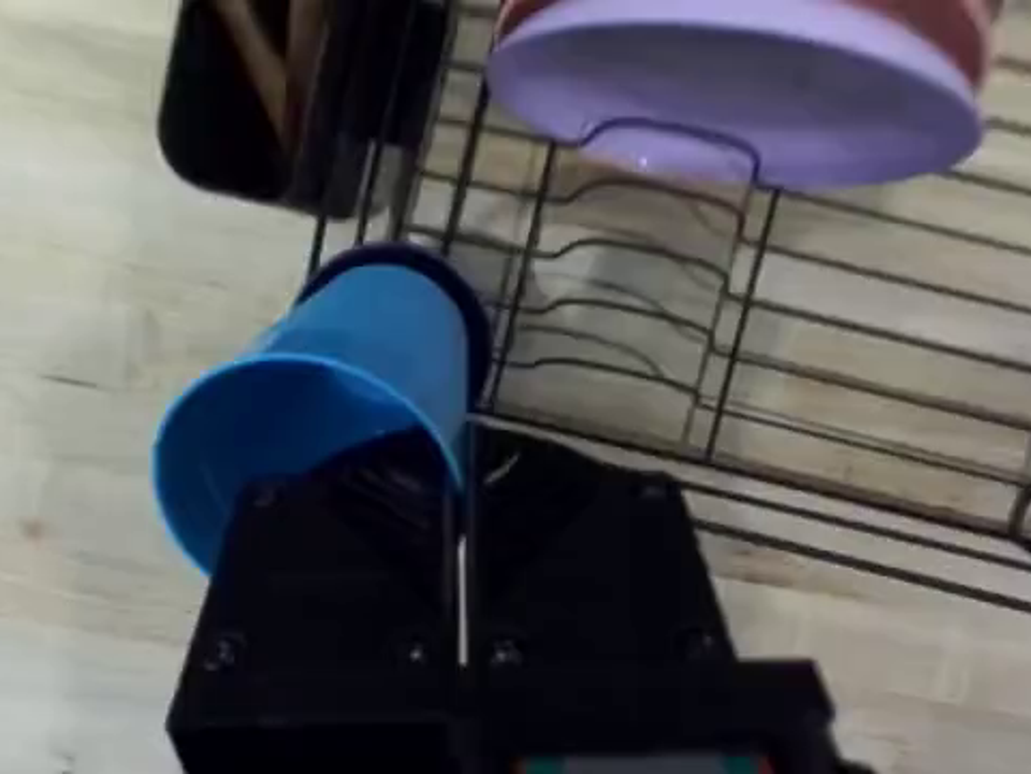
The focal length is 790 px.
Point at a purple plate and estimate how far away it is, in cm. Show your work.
Pixel: (795, 76)
Edges: (492, 93), (971, 93)
Size in the image = 971 - 492 = 479 px
Physical size: about 17.2 cm
Distance = focal length * physical size / size in the image = 790 * 17.2 / 479 = 28.4 cm
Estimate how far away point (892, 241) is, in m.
0.391
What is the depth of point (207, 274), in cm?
41.1
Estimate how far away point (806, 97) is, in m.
0.314
